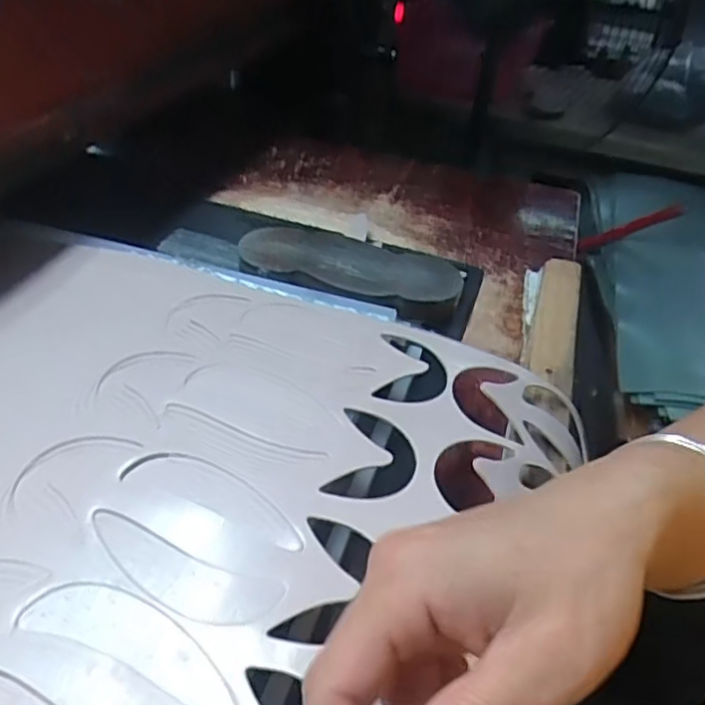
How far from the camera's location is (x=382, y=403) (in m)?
0.40

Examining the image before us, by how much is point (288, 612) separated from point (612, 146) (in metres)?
1.76

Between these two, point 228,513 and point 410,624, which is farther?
point 228,513

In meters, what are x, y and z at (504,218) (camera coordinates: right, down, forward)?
(0.196, -0.173, 0.829)

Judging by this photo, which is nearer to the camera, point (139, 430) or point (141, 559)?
point (141, 559)

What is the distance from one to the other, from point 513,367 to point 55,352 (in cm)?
31.6

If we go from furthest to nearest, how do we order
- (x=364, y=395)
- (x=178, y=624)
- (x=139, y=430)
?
(x=364, y=395) → (x=139, y=430) → (x=178, y=624)

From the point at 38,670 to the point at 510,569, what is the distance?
19.8cm

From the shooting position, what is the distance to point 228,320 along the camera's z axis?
44.7 cm

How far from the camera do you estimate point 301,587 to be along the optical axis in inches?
11.62

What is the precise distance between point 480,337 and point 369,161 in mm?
370

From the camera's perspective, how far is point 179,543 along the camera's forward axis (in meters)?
0.31

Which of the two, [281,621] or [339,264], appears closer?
[281,621]

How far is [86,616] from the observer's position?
0.27 metres

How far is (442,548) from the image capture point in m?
0.18

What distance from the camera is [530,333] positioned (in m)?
0.56

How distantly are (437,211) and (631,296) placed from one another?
634mm

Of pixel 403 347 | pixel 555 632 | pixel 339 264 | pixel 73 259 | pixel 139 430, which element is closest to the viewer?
pixel 555 632

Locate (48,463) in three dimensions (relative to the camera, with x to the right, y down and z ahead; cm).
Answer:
(-15.8, 5.8, 33.4)

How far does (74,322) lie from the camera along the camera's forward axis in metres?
0.45

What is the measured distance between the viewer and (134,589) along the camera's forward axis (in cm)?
28.6

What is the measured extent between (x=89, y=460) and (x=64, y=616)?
3.39 inches

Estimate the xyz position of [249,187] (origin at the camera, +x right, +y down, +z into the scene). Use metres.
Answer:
(-0.119, -0.190, 0.740)
